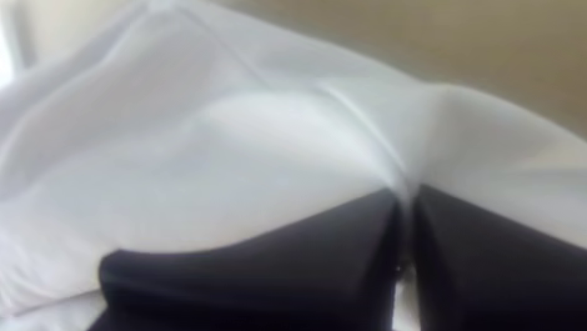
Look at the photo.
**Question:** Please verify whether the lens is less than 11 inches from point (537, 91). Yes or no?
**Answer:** yes

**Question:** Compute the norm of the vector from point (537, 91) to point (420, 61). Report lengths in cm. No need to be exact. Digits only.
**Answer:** 5

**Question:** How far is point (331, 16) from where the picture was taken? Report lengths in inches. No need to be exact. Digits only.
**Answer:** 7

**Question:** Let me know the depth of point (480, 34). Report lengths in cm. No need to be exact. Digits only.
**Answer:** 15

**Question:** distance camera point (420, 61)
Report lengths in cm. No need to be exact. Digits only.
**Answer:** 16

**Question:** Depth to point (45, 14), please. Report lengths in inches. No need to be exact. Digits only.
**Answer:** 11

